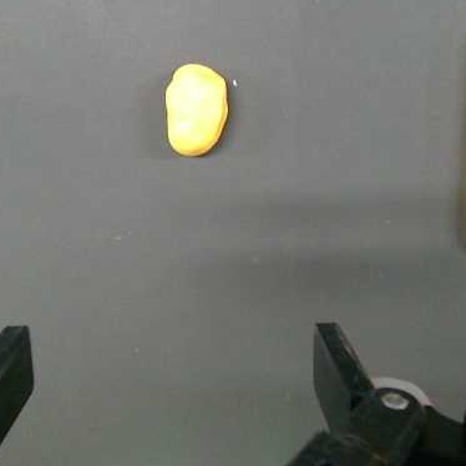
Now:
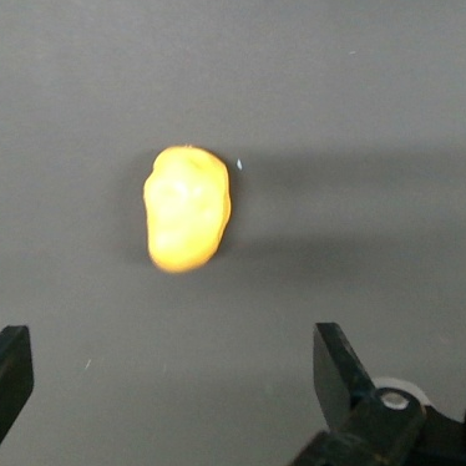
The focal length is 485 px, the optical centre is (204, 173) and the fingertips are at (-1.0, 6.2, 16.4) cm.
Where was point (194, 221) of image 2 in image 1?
[202, 113]
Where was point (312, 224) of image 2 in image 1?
[288, 128]
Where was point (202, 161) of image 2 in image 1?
[207, 73]
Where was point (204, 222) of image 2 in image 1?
[209, 114]
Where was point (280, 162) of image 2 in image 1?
[265, 81]
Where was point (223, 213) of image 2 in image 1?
[223, 110]
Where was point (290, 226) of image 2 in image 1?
[272, 129]
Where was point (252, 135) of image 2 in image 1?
[244, 60]
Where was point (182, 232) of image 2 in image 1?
[193, 121]
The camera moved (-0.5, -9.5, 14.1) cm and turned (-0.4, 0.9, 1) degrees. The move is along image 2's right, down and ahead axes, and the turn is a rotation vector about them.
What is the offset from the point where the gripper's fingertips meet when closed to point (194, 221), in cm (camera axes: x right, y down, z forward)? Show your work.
In image 1: (202, 113)
Lens distortion: small
With the camera's turn undone = (202, 113) rotated by (0.4, -0.9, -1) degrees = (193, 110)
Parallax in y = 110 - 221 = -111 px
Pixels from centre = 110 - 173 = -63 px
Depth = (focal length × move down - pixels from centre × move ahead) / parallax = (485 × (-9.5) - (-63) × 14.1) / (-111) = (-4607.5 - (-888.3)) / (-111) = -3719.2 / (-111) = 33.5 cm
Right of the camera = (x - centre x) × depth / focal length = (194 - 204) × 33.5 / 485 = -0.7 cm
Down from the camera = (y - centre y) × depth / focal length = (221 - 173) × 33.5 / 485 = 3.3 cm
Offset = (right, down, depth) - fingertips = (-0.7, 3.3, 33.5) - (-1.0, 6.2, 16.4) = (0.3, -2.9, 17.1) cm
Between the fingers? no
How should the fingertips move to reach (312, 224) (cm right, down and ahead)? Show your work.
In image 1: (288, 128)
Lens distortion: small
With the camera's turn undone = (288, 128) rotated by (0.4, -0.9, -1) degrees = (279, 123)
Parallax in y = 123 - 224 = -101 px
Pixels from centre = 123 - 173 = -50 px
Depth = (focal length × move down - pixels from centre × move ahead) / parallax = (485 × (-9.5) - (-50) × 14.1) / (-101) = (-4607.5 - (-705)) / (-101) = -3902.5 / (-101) = 38.6 cm
Right of the camera = (x - centre x) × depth / focal length = (312 - 204) × 38.6 / 485 = 8.6 cm
Down from the camera = (y - centre y) × depth / focal length = (224 - 173) × 38.6 / 485 = 4.1 cm
Offset = (right, down, depth) - fingertips = (8.6, 4.1, 38.6) - (-1.0, 6.2, 16.4) = (9.6, -2.1, 22.2) cm
Between the fingers? no
